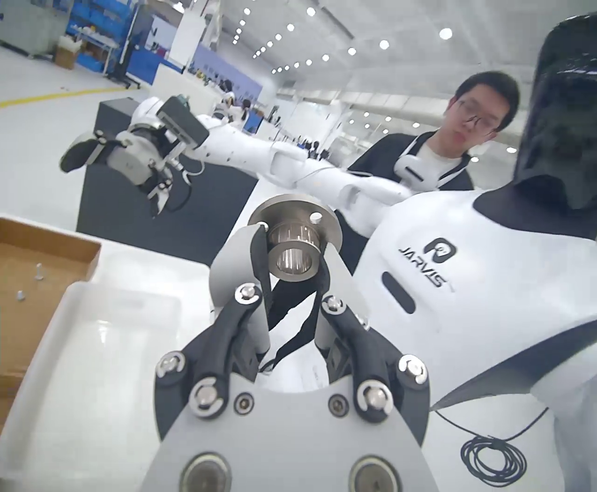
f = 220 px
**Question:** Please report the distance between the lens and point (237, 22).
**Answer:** 5.21 m

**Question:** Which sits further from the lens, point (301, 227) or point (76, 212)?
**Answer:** Point (76, 212)

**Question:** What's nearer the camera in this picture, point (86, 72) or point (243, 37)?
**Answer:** Point (86, 72)

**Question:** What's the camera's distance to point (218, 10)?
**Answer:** 4.82 m

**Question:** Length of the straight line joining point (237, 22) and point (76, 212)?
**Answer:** 6.52 m

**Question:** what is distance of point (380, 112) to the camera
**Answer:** 5.40 m

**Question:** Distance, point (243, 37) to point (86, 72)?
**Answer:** 3.76 m

